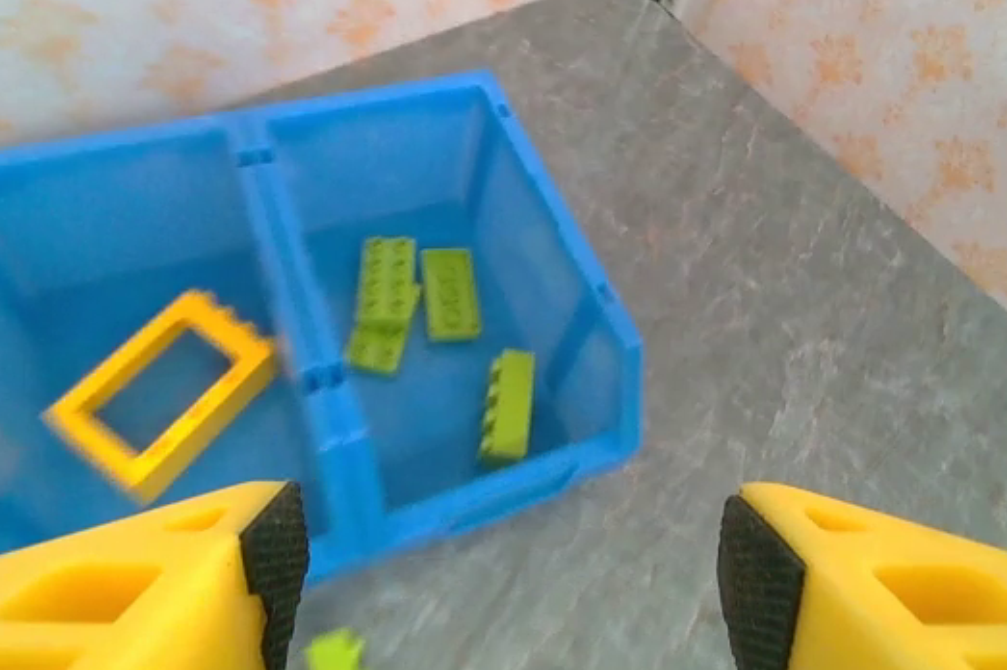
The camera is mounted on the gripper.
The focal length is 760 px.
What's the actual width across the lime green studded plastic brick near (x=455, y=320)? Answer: Around 3.2 cm, I'd say.
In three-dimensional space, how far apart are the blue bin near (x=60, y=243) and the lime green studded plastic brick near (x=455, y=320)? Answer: Around 23.3 cm, point to point.
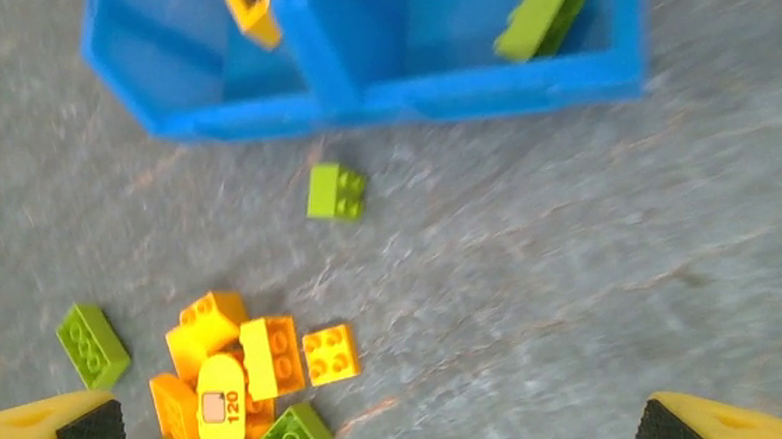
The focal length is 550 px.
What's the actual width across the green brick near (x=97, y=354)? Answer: Around 4.0 cm, I'd say.
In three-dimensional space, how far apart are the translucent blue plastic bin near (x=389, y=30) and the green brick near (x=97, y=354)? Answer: Around 32.6 cm, point to point.
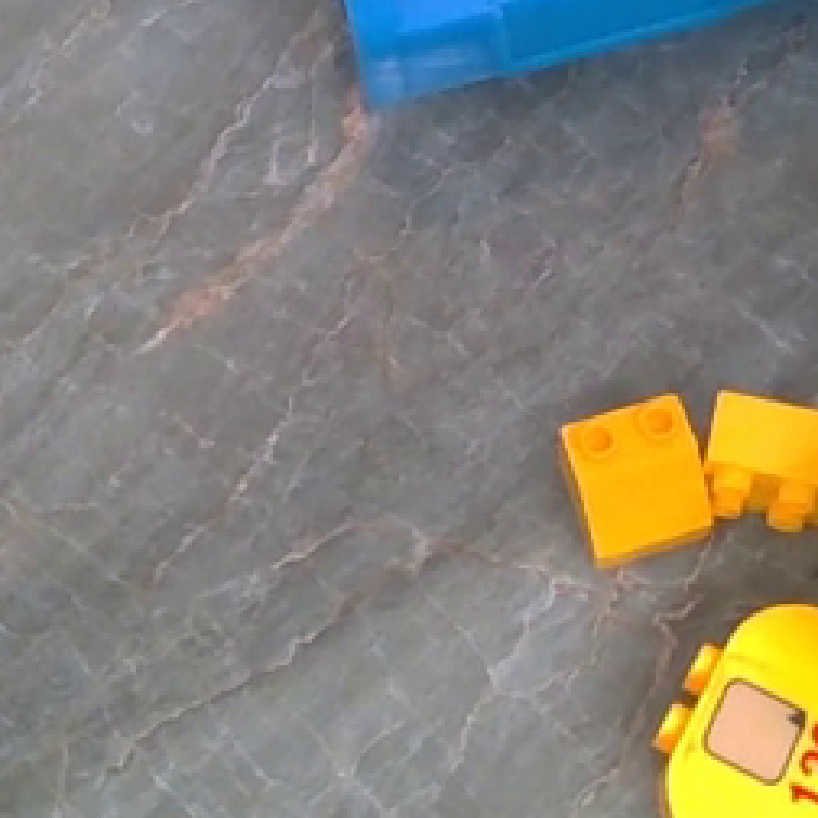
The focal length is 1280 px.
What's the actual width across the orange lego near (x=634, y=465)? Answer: Around 3.2 cm, I'd say.
